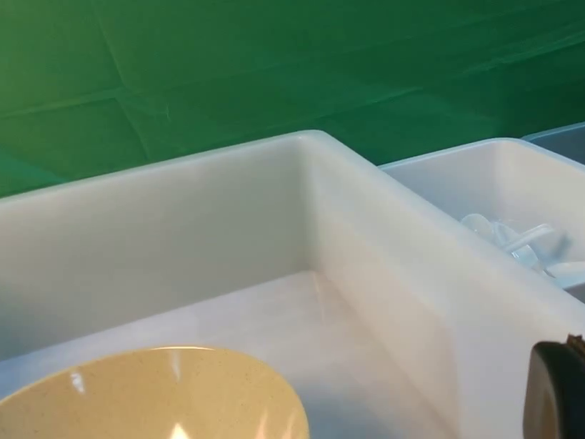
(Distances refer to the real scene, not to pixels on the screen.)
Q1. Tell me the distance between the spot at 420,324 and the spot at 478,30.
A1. 39.2 cm

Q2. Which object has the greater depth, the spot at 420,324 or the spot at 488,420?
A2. the spot at 420,324

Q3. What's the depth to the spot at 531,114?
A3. 75.2 cm

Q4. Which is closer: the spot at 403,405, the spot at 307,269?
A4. the spot at 403,405

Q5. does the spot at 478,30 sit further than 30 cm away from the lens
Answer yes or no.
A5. yes

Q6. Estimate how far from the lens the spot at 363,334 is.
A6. 56.1 cm

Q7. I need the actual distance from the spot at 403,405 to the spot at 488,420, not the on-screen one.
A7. 9.7 cm

